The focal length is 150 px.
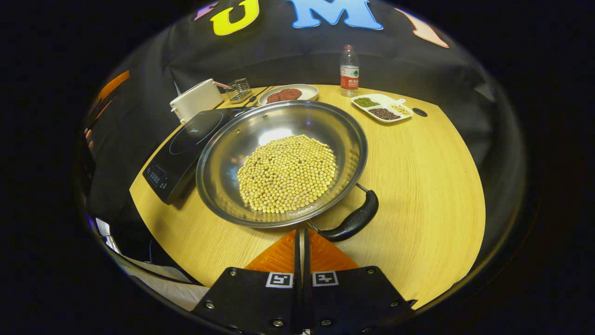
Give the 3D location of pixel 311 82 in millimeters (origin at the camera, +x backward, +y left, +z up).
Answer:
(-525, -51, 422)

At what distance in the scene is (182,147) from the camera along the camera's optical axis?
0.286 metres

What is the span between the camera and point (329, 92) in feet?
1.516

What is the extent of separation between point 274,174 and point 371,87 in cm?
52.9

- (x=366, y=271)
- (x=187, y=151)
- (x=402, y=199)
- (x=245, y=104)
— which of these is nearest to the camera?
(x=366, y=271)

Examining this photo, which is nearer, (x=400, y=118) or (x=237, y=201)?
(x=237, y=201)

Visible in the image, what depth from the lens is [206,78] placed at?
0.552 metres

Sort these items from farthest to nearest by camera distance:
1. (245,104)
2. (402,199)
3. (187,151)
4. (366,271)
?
(245,104), (187,151), (402,199), (366,271)

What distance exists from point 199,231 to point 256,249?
0.113 meters

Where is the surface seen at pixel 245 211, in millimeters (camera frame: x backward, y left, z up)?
(-193, 75, -64)

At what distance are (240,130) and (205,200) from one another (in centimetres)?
17.3

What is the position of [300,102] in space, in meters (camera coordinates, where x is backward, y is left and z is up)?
(-0.262, -0.003, 0.149)

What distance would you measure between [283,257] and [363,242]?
0.119 metres

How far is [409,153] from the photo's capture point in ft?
0.793

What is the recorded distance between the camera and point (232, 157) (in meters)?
0.257

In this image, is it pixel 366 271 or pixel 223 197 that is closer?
pixel 366 271

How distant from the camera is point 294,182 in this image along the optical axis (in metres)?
0.224

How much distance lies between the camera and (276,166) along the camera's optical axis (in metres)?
0.247

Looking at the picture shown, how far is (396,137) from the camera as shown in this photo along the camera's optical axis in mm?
276

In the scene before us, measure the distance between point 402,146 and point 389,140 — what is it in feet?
0.104

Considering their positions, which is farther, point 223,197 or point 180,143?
point 180,143

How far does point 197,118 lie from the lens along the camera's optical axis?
384 millimetres

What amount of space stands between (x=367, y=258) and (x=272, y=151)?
9.76 inches
